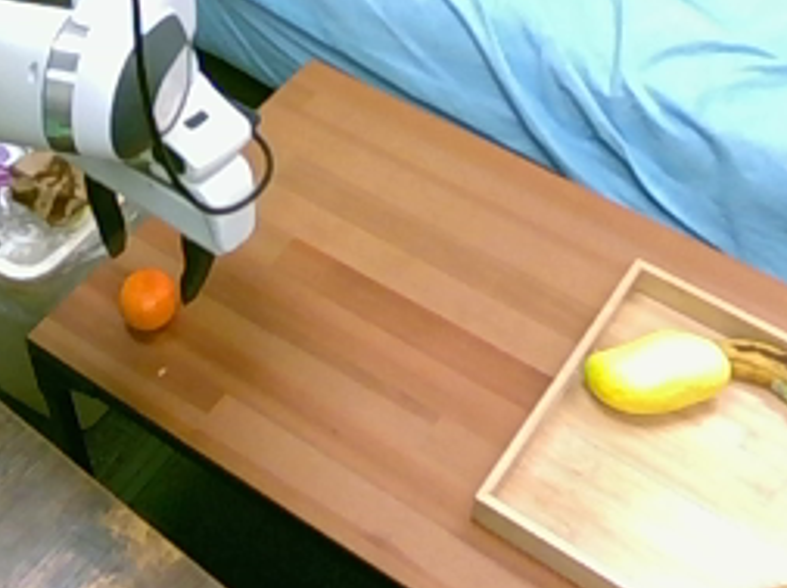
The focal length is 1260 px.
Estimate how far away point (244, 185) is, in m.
0.953
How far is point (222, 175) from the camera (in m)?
0.937
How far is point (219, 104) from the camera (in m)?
0.947
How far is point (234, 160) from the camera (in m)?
0.948
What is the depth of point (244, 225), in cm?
97.1
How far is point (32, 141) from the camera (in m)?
0.827
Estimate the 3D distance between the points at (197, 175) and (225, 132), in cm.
4.1
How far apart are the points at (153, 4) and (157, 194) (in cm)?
20.1
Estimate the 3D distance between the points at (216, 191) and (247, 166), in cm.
3.6
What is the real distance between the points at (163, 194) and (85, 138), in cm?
17.8
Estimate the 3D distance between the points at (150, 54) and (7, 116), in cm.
10.1
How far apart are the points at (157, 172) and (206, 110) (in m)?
0.073
